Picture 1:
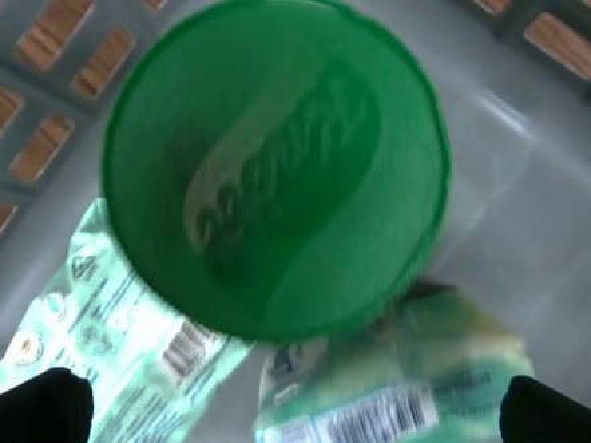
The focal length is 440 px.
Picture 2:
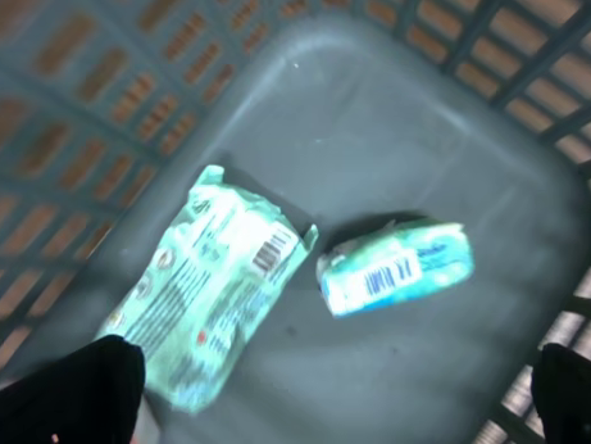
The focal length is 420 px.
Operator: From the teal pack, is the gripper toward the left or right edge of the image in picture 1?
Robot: Left
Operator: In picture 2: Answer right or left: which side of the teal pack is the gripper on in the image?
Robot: Left
